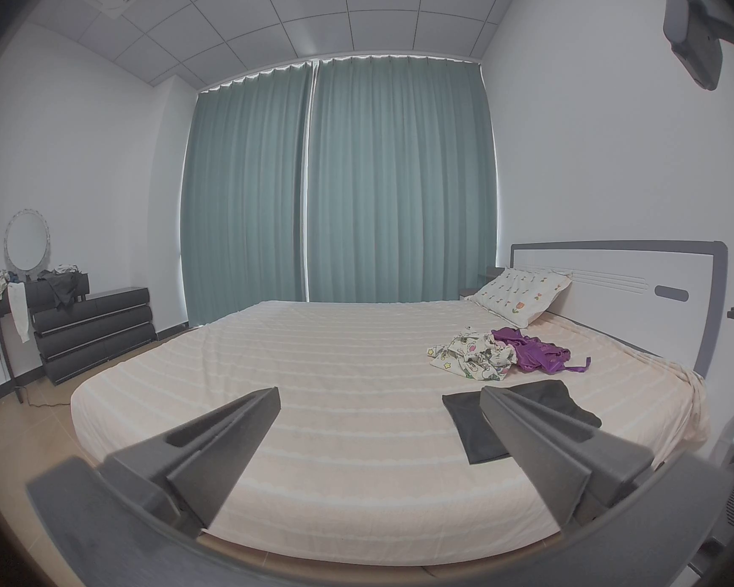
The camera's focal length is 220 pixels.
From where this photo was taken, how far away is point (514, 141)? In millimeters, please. 1293 millimeters
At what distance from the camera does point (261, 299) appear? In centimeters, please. 206.4 centimeters
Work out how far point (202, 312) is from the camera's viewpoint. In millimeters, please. 2145 millimeters
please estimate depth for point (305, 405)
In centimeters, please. 51.1 centimeters
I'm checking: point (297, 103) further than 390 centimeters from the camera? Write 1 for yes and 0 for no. 0
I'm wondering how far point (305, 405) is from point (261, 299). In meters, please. 1.800 meters
